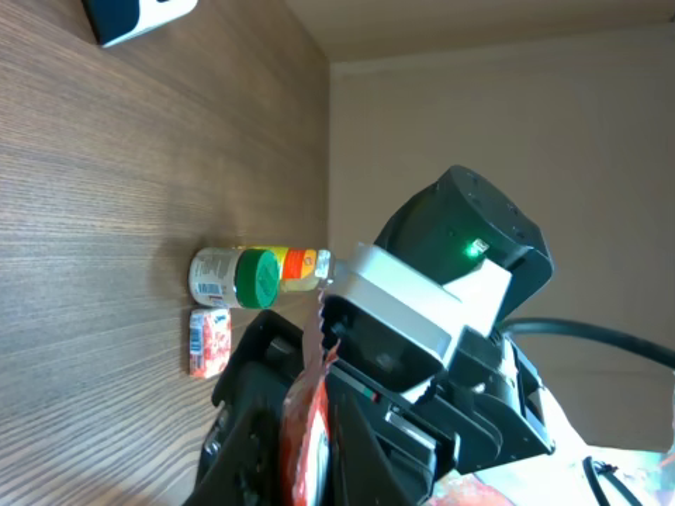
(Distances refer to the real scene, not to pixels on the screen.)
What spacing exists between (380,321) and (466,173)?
10.5cm

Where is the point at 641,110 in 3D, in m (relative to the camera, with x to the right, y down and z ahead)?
(0.589, -0.277, 0.925)

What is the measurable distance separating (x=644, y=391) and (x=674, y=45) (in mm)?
673

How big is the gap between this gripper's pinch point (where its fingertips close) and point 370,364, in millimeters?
77

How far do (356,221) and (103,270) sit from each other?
69.3cm

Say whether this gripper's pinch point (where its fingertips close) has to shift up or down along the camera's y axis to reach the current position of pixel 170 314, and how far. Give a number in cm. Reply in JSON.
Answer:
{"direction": "down", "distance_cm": 2.9}

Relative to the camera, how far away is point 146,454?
1.388 ft

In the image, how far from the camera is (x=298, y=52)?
812 millimetres

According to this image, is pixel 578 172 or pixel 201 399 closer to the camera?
pixel 201 399

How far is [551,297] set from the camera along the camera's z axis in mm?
957

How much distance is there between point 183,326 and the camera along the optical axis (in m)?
0.480

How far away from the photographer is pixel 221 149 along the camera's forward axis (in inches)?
21.70

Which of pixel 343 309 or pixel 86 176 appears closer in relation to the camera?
pixel 343 309

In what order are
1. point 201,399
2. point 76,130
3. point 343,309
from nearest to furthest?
point 343,309 → point 76,130 → point 201,399

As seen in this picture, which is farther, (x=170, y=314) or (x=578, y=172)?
(x=578, y=172)

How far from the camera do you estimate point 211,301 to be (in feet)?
1.616

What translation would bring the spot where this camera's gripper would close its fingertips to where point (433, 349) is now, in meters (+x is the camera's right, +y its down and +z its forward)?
(0.038, -0.004, 0.048)

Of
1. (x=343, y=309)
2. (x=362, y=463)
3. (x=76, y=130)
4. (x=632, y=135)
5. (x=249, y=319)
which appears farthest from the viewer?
(x=632, y=135)

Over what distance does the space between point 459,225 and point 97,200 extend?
297mm

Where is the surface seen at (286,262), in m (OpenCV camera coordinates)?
(-0.063, 0.011, 0.549)

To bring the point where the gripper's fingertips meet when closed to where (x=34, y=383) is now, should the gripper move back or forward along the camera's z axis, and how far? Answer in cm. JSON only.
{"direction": "forward", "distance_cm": 20.9}

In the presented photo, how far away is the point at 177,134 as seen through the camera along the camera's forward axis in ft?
1.521

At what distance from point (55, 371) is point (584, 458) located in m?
0.360

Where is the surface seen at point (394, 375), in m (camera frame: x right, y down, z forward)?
(0.020, 0.045, 0.167)

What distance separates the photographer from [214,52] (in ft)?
1.751

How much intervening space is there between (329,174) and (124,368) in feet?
2.307

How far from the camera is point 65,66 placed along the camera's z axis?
32.5cm
